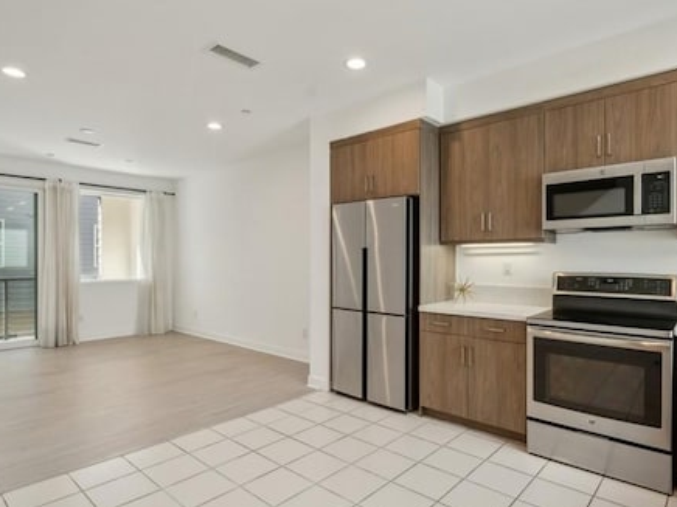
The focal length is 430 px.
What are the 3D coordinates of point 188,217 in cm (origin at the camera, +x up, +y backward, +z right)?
(63, -746, -258)

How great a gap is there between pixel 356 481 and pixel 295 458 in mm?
486

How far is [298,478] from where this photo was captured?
2557 millimetres

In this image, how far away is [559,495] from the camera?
2.32 metres

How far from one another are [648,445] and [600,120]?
198 centimetres

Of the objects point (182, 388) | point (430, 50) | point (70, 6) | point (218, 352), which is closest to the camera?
point (70, 6)

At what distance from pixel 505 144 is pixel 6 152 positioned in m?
6.31

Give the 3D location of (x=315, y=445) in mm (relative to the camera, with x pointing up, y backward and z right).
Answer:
(-1320, -2983, -149)

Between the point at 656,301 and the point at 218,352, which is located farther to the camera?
the point at 218,352

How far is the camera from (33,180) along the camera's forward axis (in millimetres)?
6264

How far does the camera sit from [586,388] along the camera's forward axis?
101 inches

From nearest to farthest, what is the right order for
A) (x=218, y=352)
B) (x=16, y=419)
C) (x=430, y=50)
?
(x=430, y=50)
(x=16, y=419)
(x=218, y=352)

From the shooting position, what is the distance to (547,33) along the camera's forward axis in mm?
2664

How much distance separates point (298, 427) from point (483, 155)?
2.55 meters

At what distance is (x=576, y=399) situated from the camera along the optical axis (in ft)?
8.51

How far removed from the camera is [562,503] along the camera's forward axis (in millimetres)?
2248

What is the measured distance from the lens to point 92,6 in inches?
92.8

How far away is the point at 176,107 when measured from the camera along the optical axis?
4.02 meters

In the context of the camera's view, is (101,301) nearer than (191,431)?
No

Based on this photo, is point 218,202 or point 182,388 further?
point 218,202

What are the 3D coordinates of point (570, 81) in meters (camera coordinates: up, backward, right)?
(1.21, -2.89, 1.63)

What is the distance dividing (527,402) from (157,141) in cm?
478

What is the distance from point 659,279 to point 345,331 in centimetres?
242
